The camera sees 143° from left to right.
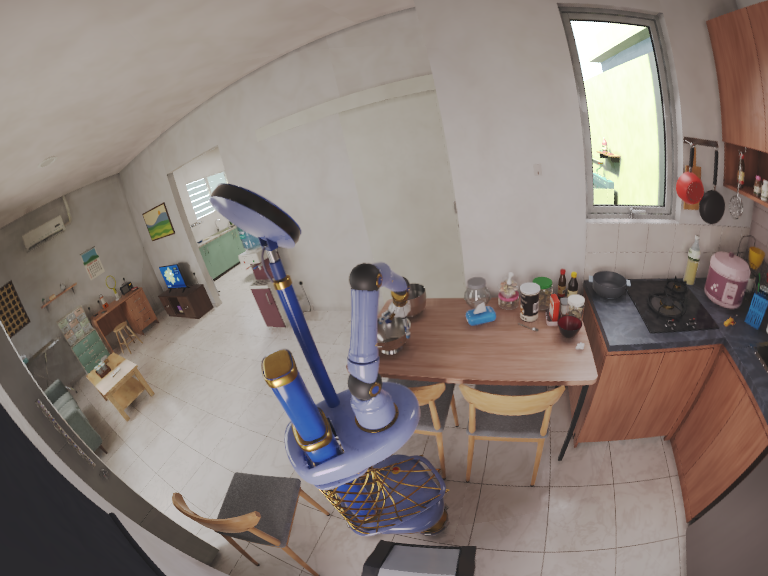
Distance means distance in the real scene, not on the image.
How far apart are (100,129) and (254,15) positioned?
2.076 meters

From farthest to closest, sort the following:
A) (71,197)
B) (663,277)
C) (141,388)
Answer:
1. (71,197)
2. (141,388)
3. (663,277)

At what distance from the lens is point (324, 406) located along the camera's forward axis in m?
1.120

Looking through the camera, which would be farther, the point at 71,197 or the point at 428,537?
the point at 71,197

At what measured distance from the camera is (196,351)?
343.7cm

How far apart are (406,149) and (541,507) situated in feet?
8.896

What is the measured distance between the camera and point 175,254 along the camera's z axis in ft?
14.308

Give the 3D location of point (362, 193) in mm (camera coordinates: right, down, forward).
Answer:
(-198, -870, 2741)

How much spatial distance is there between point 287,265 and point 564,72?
10.890 feet

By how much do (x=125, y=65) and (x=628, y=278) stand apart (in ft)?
11.547

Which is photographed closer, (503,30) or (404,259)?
(503,30)

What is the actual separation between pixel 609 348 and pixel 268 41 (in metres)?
3.118

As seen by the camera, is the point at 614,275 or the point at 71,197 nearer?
the point at 614,275

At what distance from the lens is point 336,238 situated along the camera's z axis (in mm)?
3138

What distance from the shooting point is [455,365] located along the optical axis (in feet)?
4.496

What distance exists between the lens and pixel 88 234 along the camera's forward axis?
3.558m

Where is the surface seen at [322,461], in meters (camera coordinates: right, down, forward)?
(-0.205, 0.579, 0.903)

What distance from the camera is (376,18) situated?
1.895 meters

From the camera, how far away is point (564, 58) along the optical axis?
102.0cm

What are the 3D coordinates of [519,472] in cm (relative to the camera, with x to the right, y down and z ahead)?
(78.7, 107.2, 144.6)

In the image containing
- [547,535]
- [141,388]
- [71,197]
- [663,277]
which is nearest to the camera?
[547,535]

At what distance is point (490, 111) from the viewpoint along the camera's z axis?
130.4 cm

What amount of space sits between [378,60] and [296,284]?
8.675 ft
